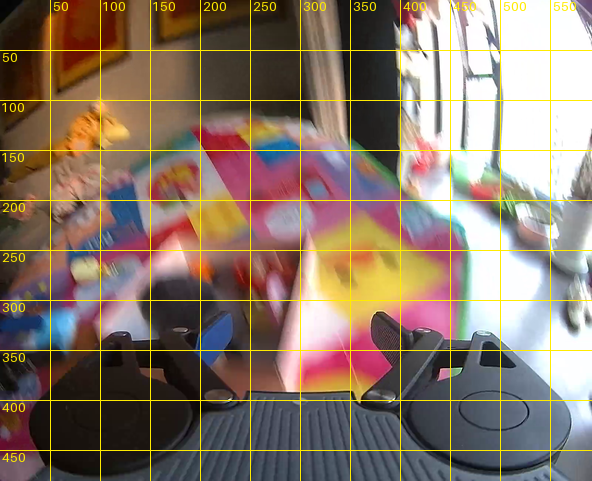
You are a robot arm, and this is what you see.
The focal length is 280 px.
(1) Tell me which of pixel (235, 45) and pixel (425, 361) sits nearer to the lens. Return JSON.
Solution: {"result": "pixel (425, 361)"}
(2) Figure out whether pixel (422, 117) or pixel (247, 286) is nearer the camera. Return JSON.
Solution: {"result": "pixel (247, 286)"}
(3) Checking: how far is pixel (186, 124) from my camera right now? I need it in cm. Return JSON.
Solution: {"result_cm": 116.1}
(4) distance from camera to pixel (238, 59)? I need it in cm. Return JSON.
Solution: {"result_cm": 115.5}
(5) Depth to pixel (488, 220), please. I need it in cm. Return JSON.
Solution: {"result_cm": 173.8}
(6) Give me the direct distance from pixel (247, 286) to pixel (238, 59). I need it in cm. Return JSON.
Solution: {"result_cm": 135.5}
